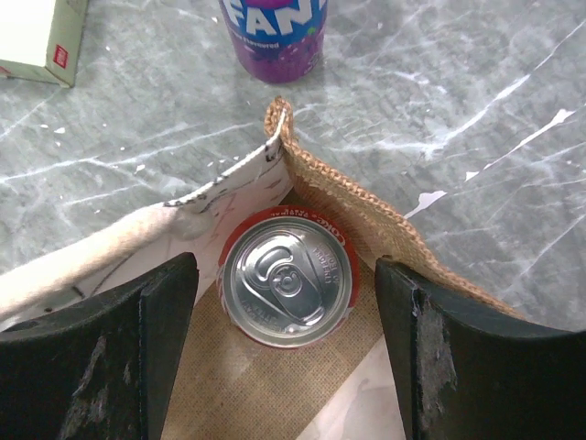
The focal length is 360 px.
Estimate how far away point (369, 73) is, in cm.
27.2
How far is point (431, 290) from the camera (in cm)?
10.3
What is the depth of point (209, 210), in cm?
13.1
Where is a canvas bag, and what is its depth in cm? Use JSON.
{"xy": [241, 389], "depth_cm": 25.5}
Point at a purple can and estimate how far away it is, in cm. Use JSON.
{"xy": [276, 34], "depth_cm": 19.8}
